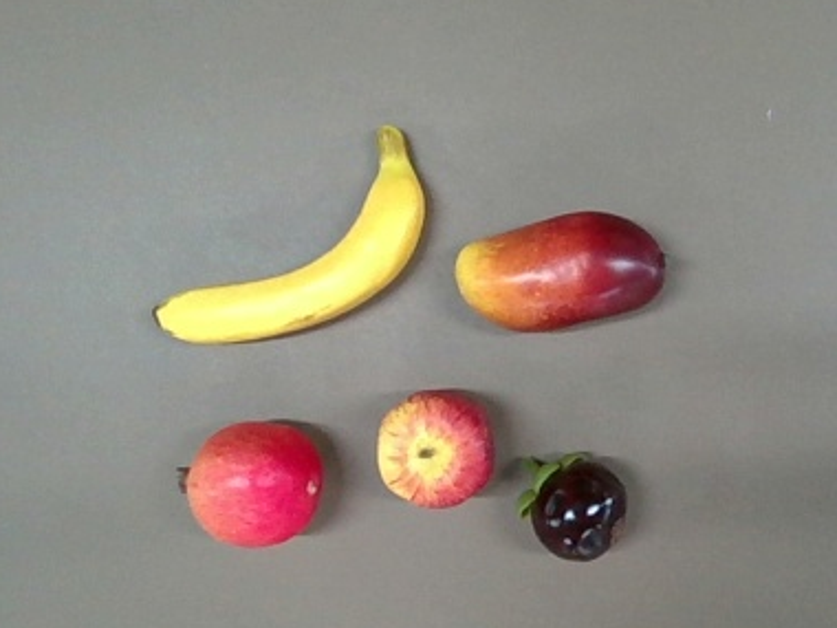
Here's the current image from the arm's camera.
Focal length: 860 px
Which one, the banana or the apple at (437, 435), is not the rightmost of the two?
the banana
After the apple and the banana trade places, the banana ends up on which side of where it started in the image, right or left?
right
